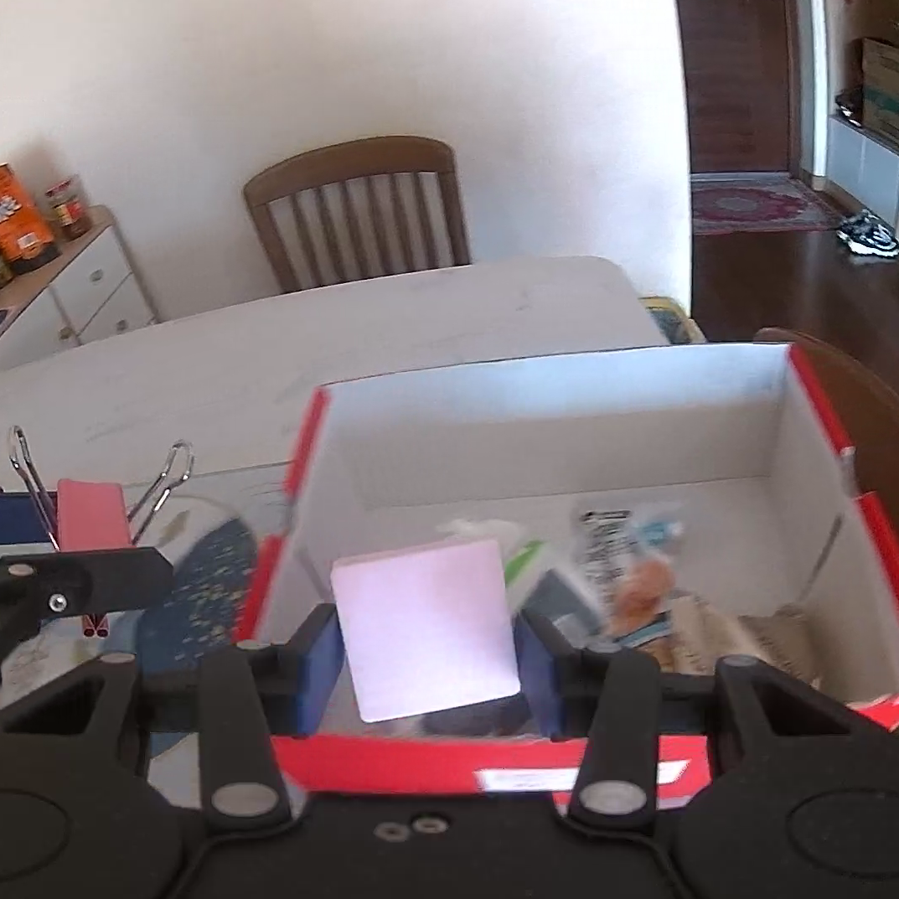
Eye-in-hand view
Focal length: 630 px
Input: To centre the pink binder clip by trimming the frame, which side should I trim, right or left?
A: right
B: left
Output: A
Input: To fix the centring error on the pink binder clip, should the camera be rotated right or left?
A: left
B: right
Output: A
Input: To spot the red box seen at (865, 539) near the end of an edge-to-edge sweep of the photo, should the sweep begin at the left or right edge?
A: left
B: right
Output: A
